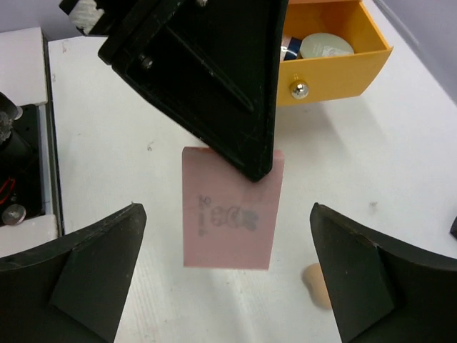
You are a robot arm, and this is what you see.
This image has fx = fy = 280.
1. In the photo, does the pale green disc @ (326,46) appear to the left of the hand? Reply YES or NO.
NO
2. In the photo, does the open orange drawer @ (335,71) appear to the left of the hand? Reply YES or NO.
NO
3. would 90 mm of forward travel leave the gripper short of the open orange drawer @ (335,71)
Reply YES or NO.
YES
